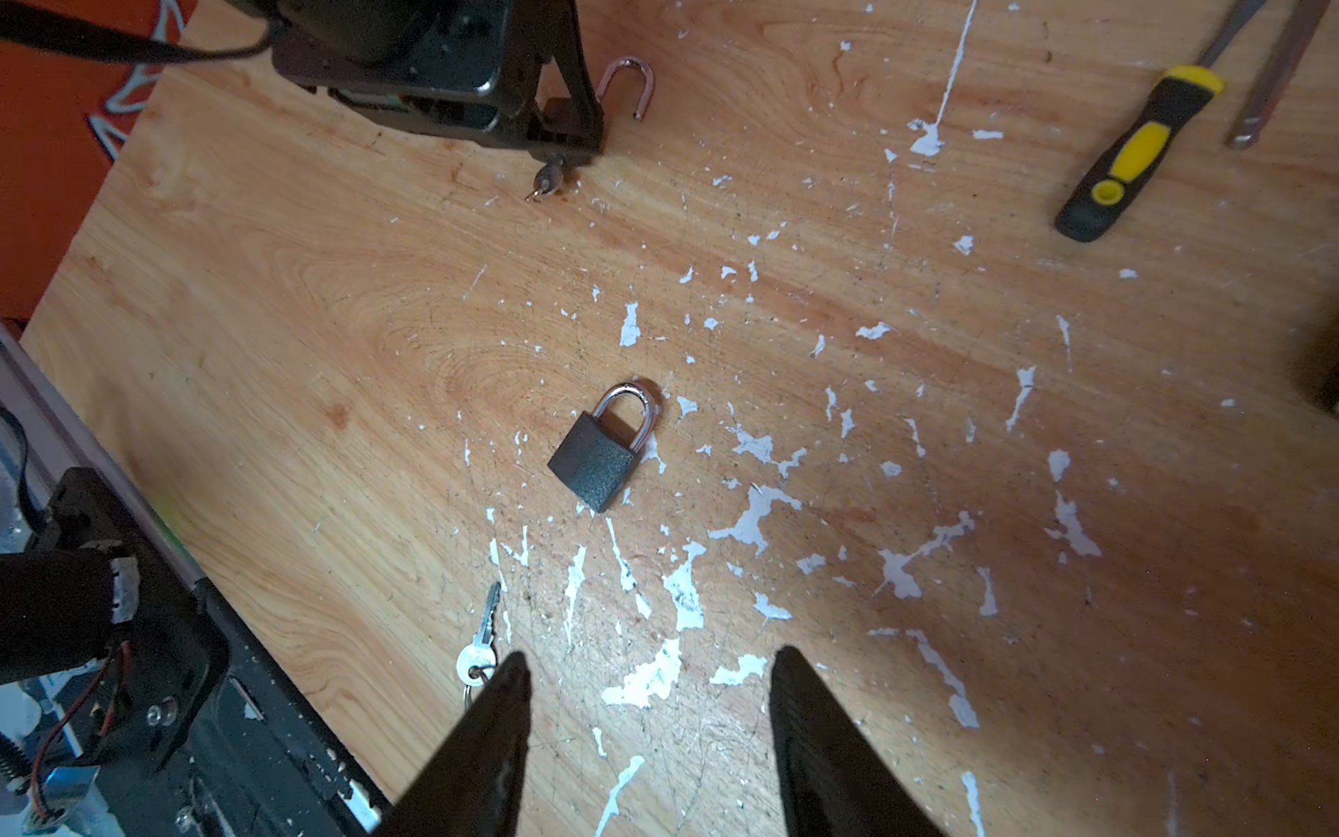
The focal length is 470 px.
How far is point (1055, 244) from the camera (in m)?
0.17
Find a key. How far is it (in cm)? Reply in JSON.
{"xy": [476, 660], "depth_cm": 21.2}
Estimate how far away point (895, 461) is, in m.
0.17
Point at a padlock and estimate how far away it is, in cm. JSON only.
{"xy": [593, 463], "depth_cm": 19.8}
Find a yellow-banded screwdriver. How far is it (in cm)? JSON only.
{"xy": [1188, 88], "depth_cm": 15.6}
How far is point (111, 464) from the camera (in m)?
0.32
